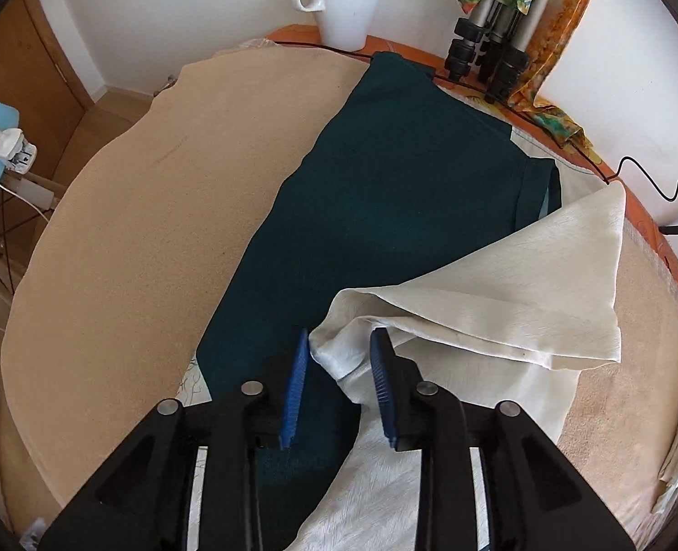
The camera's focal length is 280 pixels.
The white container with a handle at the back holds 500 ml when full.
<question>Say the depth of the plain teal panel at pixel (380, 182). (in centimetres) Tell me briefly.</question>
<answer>16.6cm from the camera.</answer>
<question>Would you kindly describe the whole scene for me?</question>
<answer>A two-fingered black gripper with blue inner pads reaches over a rounded surface with a beige covering. Dark teal and cream fabrics are spread across it, with part of the cream fabric bunched up between the fingers. A white mug-like container, the legs of what looks like a tripod and a patterned orange and green cloth can be seen near the wall at the back.</answer>
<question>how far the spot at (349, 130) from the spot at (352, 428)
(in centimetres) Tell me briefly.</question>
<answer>Roughly 18.4cm in a straight line.</answer>
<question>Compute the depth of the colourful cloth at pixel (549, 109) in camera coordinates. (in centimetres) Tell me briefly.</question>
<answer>Depth: 20.7cm.</answer>
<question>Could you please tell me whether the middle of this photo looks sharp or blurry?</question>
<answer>Fairly sharp</answer>
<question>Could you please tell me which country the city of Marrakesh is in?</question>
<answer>Marrakesh is in Morocco.</answer>
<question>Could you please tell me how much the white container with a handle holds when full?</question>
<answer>500 ml</answer>
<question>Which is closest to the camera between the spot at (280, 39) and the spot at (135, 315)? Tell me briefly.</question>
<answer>The spot at (135, 315) sits closer.</answer>
